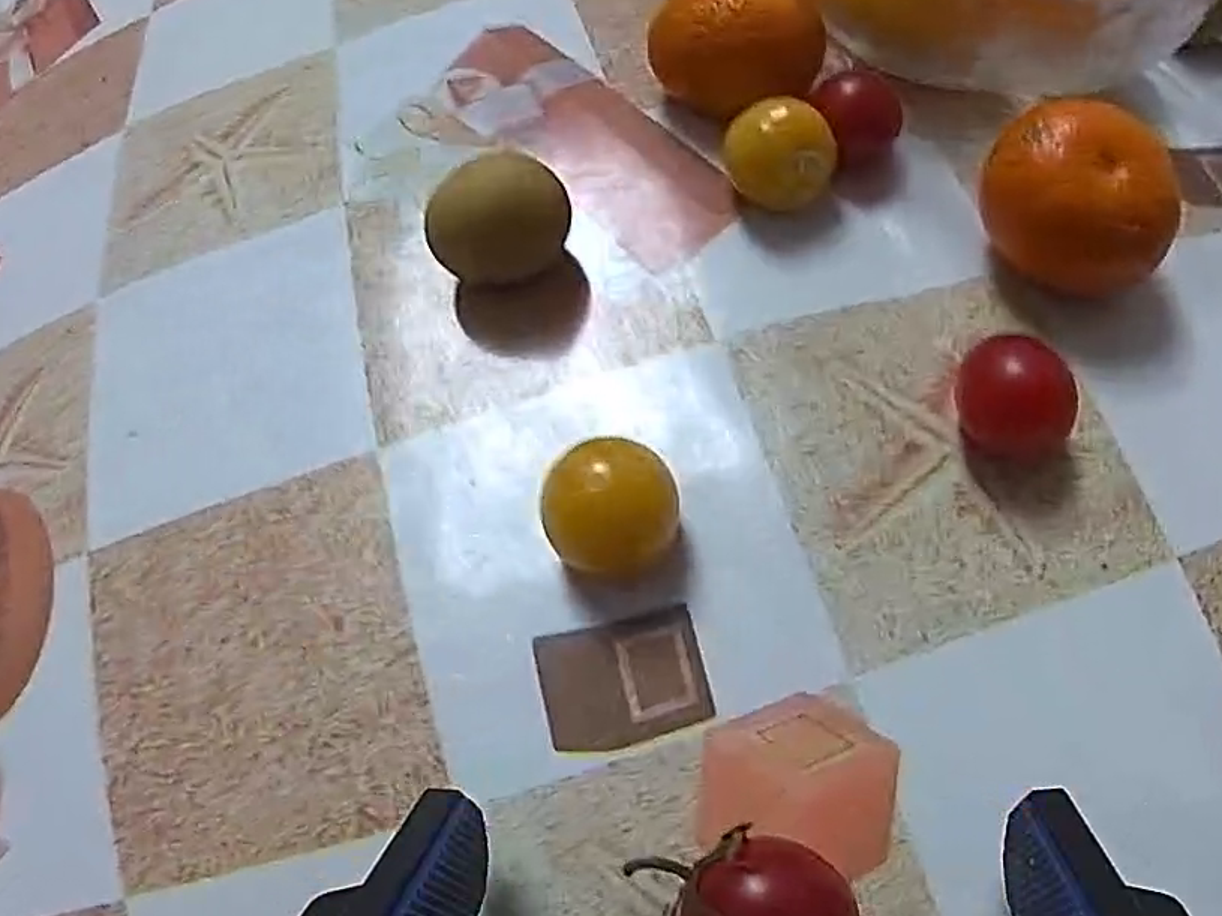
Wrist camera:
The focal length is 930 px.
(1) Does the yellow tomato at column 609, row 505 surpass 0.9 centimeters in width? Yes or no?
Solution: yes
(2) Checking: how far is the kiwi from my camera right now?
Solution: 15.0 centimeters
(3) Which sits in front relative to the camera, the red stemmed tomato at column 769, row 913 or the yellow tomato at column 609, row 505?
Solution: the red stemmed tomato
(4) I'm wondering how far the red stemmed tomato at column 769, row 913 is from the kiwi at column 497, row 221.
Solution: 12.1 centimeters
